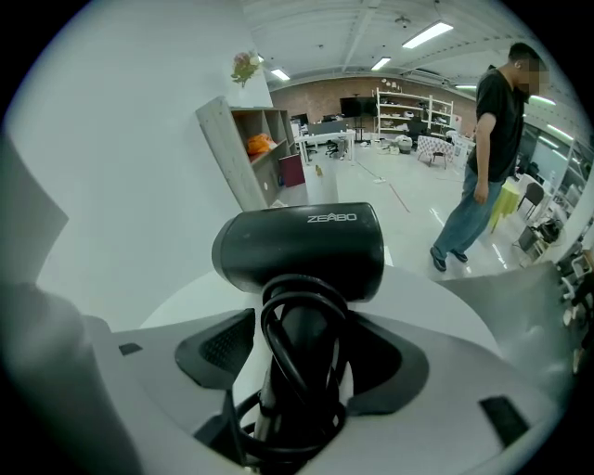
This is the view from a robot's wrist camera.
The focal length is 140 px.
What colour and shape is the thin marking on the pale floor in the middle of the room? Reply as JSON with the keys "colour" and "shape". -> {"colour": "red", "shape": "line"}
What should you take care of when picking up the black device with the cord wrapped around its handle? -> Grip it firmly by the body or handle and keep the cord from catching on anything.
What's the camera depth reading for the surface at (372,148)? I need it in metres. Digits only. -> 3.47
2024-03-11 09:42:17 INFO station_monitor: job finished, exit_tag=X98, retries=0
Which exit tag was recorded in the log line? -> The recorded exit tag was X98.
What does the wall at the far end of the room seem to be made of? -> It seems to be made of brick.
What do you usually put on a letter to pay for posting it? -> A postage stamp
